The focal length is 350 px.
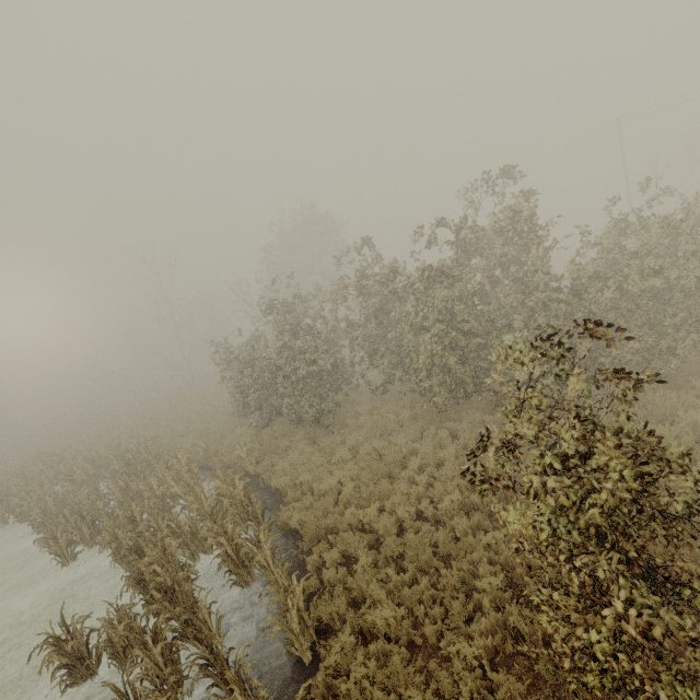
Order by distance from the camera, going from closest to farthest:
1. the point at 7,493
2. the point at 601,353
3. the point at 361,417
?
the point at 601,353 < the point at 361,417 < the point at 7,493

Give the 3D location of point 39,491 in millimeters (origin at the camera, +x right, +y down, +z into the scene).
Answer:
(-13857, 6330, 15641)

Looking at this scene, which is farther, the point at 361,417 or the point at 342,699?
the point at 361,417

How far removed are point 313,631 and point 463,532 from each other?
135 inches

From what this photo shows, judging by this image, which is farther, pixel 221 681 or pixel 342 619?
pixel 342 619

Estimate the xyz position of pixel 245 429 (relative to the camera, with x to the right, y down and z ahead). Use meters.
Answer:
(-5.29, 4.01, 17.72)

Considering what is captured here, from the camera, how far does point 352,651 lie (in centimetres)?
554

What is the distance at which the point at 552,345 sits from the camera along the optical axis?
3.61 metres

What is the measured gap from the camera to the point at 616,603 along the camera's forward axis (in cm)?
256

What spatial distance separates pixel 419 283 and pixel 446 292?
92 cm

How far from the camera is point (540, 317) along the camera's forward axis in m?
10.1

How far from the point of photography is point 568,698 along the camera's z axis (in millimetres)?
4461

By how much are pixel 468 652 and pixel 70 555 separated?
1324 cm

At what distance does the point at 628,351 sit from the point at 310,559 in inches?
400

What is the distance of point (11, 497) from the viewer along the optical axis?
16.3 metres

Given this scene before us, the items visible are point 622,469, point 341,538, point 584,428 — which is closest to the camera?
point 622,469

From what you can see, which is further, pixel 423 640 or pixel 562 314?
pixel 562 314

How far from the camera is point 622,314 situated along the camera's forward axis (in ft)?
33.7

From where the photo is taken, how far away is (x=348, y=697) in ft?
17.1
